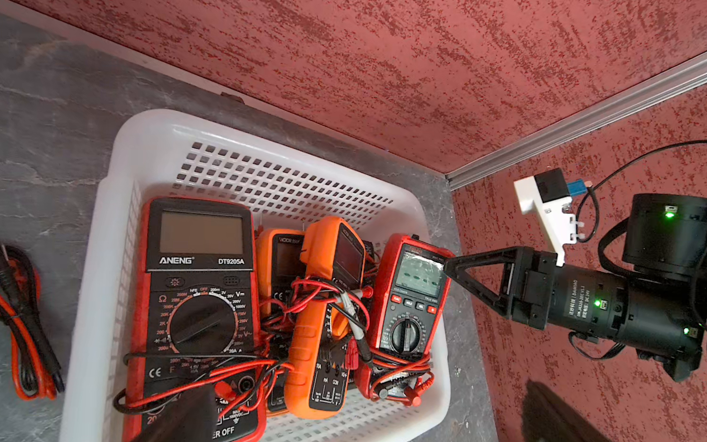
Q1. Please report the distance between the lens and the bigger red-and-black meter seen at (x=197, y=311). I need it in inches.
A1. 9.7 in

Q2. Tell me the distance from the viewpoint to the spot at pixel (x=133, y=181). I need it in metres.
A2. 0.221 m

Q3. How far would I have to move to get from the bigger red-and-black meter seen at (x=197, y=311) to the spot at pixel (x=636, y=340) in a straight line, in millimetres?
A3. 351 mm

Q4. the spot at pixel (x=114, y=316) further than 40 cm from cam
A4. no

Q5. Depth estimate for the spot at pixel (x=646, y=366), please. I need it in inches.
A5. 20.2 in

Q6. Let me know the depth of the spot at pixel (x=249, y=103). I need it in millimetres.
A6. 448 mm

